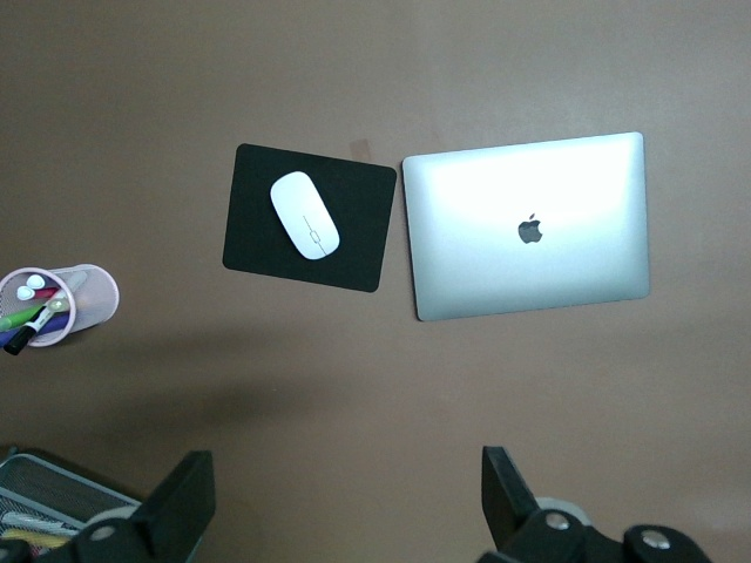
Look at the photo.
What's the straight-line gap from fingertip to the white mouse at (298, 204) (centimetres)? Return JSON.
Answer:
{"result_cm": 44.1}
